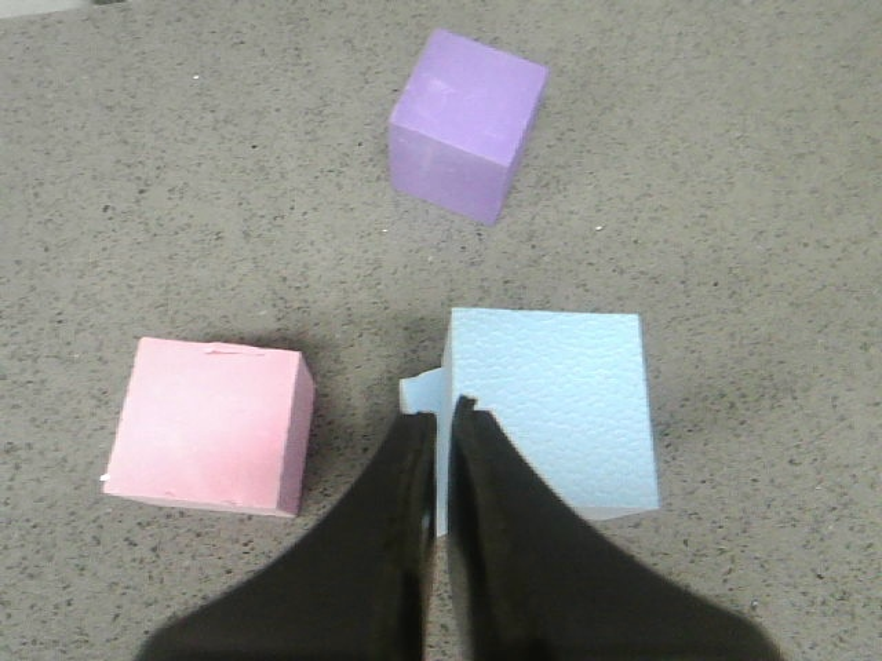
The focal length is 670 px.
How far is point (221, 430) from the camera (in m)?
0.25
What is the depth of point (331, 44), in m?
0.40
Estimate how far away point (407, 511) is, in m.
0.08
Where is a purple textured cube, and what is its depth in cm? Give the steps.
Position in the image: (463, 113)
Endpoints: (432, 201), (489, 47)
Span in the image = sqrt((489 - 432)^2 + (201 - 47)^2) = 164 px
Real span ≈ 8.0 cm
Depth = focal length * real span / span in the image = 670 * 8.0 / 164 = 32.7 cm
